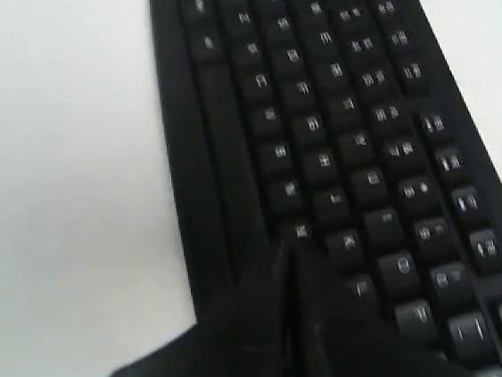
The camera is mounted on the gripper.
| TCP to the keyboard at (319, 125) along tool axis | 10 cm |
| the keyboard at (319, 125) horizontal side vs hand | Right |
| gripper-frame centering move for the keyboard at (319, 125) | Right: 2 cm, up: 2 cm |
